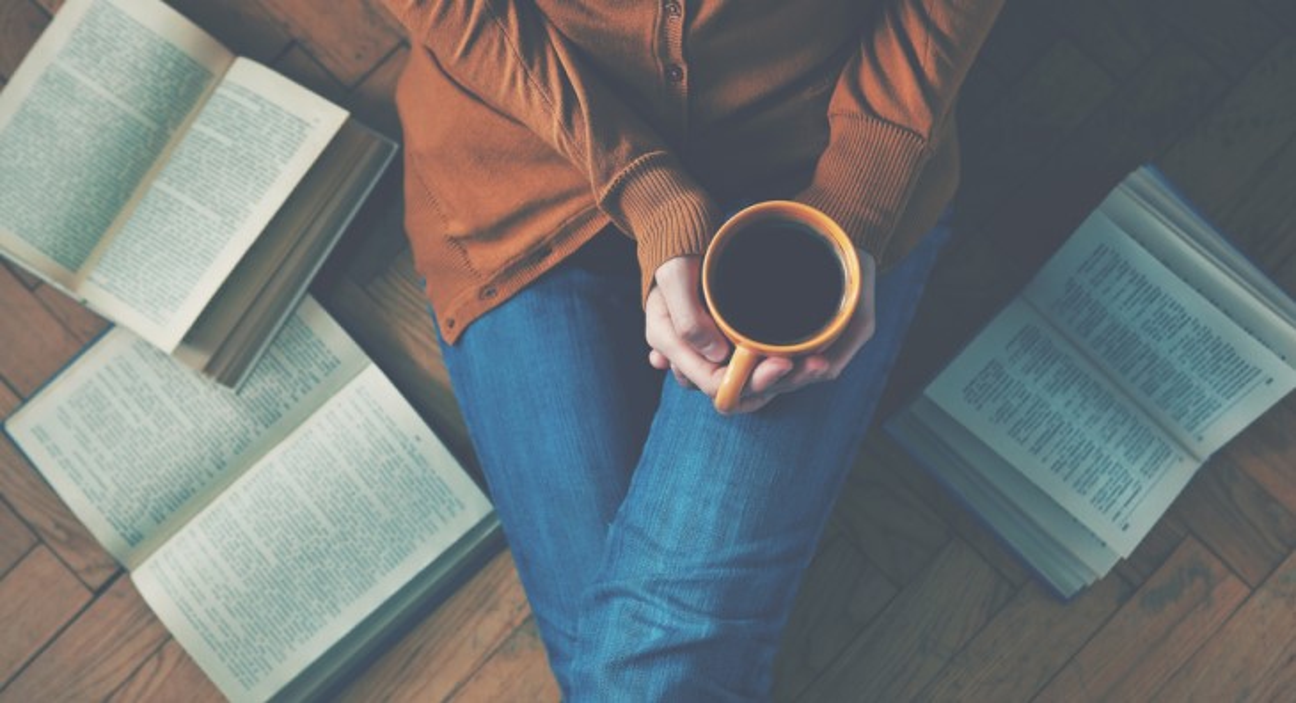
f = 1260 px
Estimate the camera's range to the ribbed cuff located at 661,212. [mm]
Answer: Around 715 millimeters.
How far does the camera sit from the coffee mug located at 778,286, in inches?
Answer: Its depth is about 26.0 inches.
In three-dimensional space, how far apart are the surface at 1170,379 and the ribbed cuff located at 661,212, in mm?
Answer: Somewhere around 439 millimeters.
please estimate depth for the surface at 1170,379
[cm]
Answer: It's 92.2 centimeters away.
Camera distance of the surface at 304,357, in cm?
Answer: About 96.1 centimeters from the camera.
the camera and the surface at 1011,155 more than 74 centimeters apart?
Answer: yes
